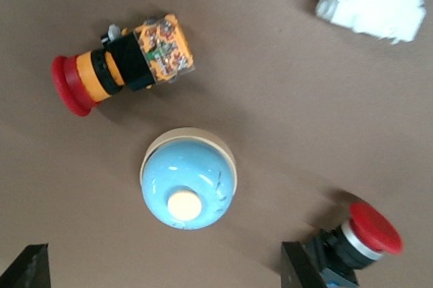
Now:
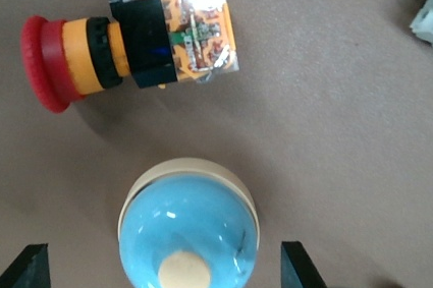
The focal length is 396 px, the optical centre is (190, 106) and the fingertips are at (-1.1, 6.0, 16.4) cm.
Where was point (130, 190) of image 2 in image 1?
[145, 155]
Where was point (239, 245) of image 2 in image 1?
[218, 181]
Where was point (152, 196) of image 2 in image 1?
[158, 158]
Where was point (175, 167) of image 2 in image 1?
[170, 136]
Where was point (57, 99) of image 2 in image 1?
[82, 108]
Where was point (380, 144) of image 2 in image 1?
[312, 95]
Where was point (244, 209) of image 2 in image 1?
[220, 157]
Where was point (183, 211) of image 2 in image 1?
[179, 164]
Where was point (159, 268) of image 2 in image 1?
[168, 202]
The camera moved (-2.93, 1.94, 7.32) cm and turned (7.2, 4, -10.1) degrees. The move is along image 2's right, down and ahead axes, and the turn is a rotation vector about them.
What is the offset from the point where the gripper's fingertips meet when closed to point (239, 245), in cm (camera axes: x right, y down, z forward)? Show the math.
Match in image 1: (218, 181)
Lens distortion: small
Without the rotation = (218, 181) rotated by (-7.2, -4, 10.1) degrees = (172, 235)
Disparity in x = 172 − 239 = -67 px
Pixels from centre = 172 − 190 = -18 px
Depth = (focal length × move right − pixels from centre × move ahead) ÷ disparity = (396 × (-2.93) − (-18) × 7.32) ÷ (-67) = (-1160.28 − (-131.76)) ÷ (-67) = -1028.52 ÷ (-67) = 15.4 cm
Right of the camera = (x − centre x) × depth ÷ focal length = (239 − 190) × 15.4 ÷ 396 = 1.9 cm
Down from the camera = (y − centre y) × depth ÷ focal length = (245 − 106) × 15.4 ÷ 396 = 5.4 cm
Offset = (right, down, depth) − fingertips = (1.9, 5.4, 15.4) − (-1.1, 6.0, 16.4) = (3.0, -0.6, -1.0) cm
Between the fingers? maybe
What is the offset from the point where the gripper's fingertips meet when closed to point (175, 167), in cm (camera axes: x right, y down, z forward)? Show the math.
Match in image 1: (170, 136)
Lens distortion: small
Without the rotation = (170, 136) rotated by (-7.2, -4, 10.1) degrees = (132, 180)
Disparity in x = 132 − 175 = -43 px
Pixels from centre = 132 − 190 = -58 px
Depth = (focal length × move right − pixels from centre × move ahead) ÷ disparity = (396 × (-2.93) − (-58) × 7.32) ÷ (-43) = (-1160.28 − (-424.56)) ÷ (-43) = -735.72 ÷ (-43) = 17.1 cm
Right of the camera = (x − centre x) × depth ÷ focal length = (175 − 190) × 17.1 ÷ 396 = -0.6 cm
Down from the camera = (y − centre y) × depth ÷ focal length = (167 − 106) × 17.1 ÷ 396 = 2.6 cm
Offset = (right, down, depth) − fingertips = (-0.6, 2.6, 17.1) − (-1.1, 6.0, 16.4) = (0.5, -3.4, 0.7) cm
Between the fingers? no
